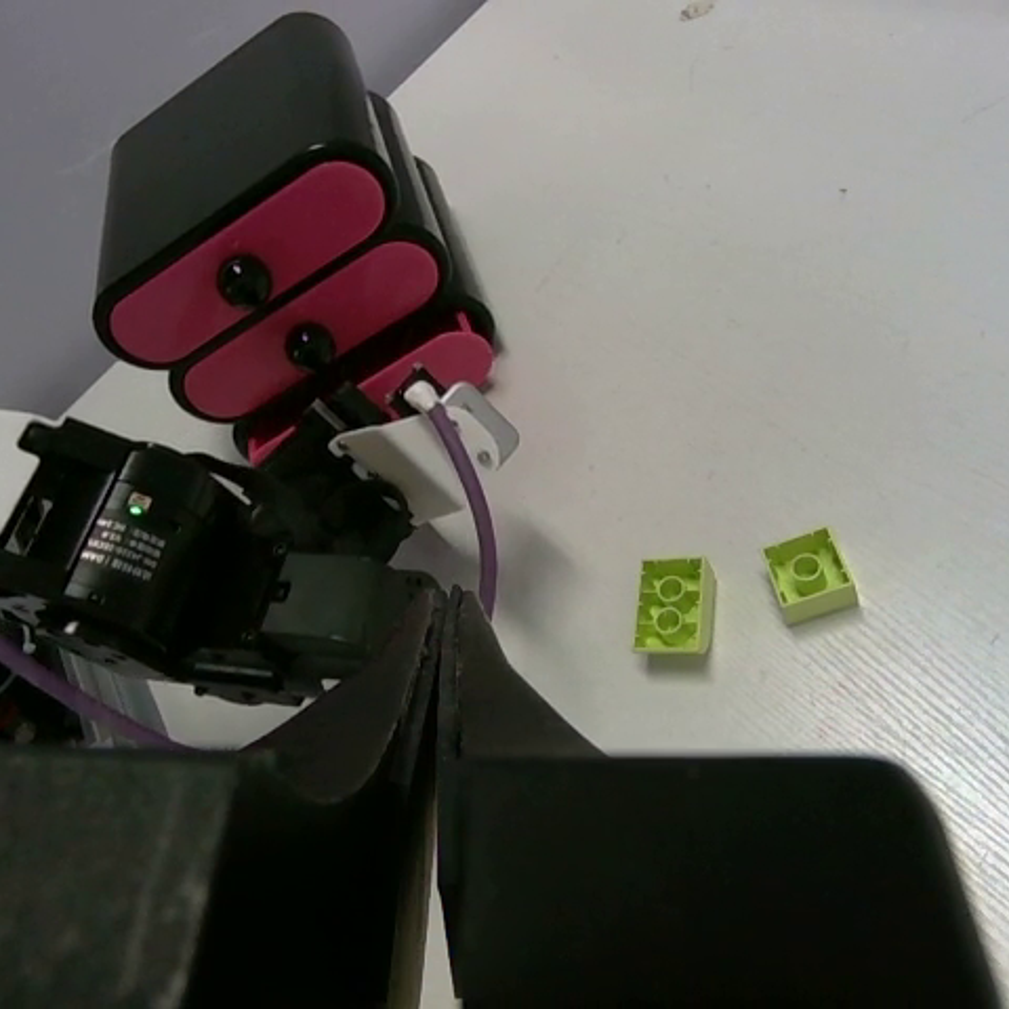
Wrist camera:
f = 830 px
[request] Which is nearer to bumping into the top border of the picture: the round black knob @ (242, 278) or the green lego @ (808, 572)?
A) the green lego
B) the round black knob
[reply] B)
[request] After rotating the image 180 degrees, would the round black knob be shown lower than the green lego @ (808, 572)?
A) yes
B) no
[reply] A)
[request] Does nudging the green lego @ (808, 572) on its right side, as the camera sees it, move it farther or closer, relative to the round black knob?
A) farther
B) closer
[reply] B)
[request] Is the right half of the image free of the round black knob?
A) no
B) yes
[reply] B)
[request] To tow the green lego @ (808, 572) closer to the centre of the photo, which side of it should the rope be tied to, right or left?
A) right
B) left
[reply] B)
